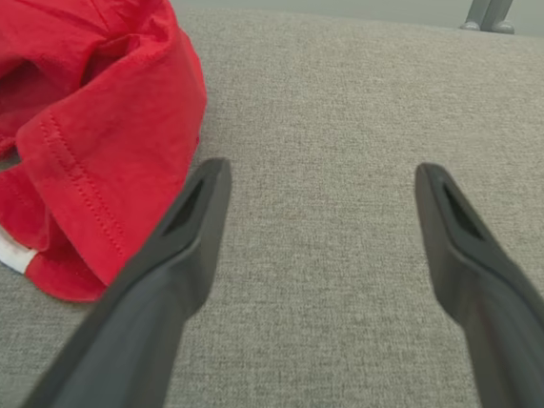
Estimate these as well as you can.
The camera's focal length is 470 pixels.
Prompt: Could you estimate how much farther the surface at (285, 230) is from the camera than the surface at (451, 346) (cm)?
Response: The gap is 3.0 centimeters.

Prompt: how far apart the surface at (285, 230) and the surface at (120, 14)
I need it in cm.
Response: Best guess: 11.5 centimeters.

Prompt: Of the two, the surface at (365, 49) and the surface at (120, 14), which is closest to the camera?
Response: It looks like the surface at (120, 14) is nearer.

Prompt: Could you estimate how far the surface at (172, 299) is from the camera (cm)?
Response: Approximately 8.3 centimeters.

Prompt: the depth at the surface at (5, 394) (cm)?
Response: That's 16.8 centimeters.

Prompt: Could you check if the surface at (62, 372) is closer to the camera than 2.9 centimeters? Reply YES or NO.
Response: NO

